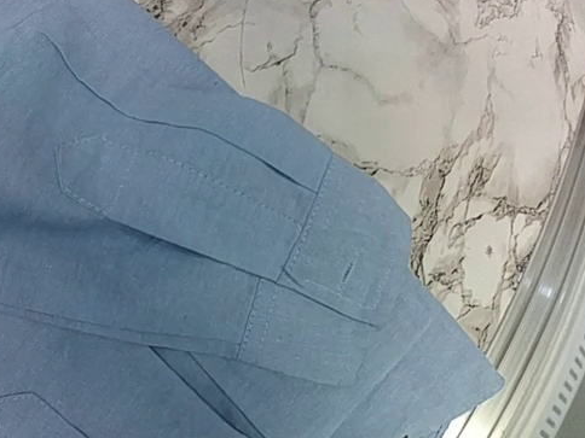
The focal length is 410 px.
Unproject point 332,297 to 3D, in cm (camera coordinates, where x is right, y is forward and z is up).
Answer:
(1.8, 18.2, -3.6)

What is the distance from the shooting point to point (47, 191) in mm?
143

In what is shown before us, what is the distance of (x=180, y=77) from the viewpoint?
0.167 metres

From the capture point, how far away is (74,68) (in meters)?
0.153

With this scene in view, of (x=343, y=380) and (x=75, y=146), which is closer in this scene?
(x=75, y=146)

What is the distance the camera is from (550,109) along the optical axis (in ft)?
0.849

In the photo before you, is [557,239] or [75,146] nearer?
[75,146]

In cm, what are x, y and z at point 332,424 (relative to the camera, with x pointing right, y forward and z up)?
(1.9, 17.6, -9.7)

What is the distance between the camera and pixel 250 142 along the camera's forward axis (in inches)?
6.89

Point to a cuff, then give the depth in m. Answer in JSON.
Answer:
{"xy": [318, 317], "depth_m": 0.179}

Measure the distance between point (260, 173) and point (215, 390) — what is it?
0.095 metres

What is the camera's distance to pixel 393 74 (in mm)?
209

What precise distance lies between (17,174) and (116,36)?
74 mm

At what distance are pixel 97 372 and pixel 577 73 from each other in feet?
1.319

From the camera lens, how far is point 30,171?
13.9 cm

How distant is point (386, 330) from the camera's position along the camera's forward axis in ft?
0.628

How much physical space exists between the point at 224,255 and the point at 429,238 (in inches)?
4.28
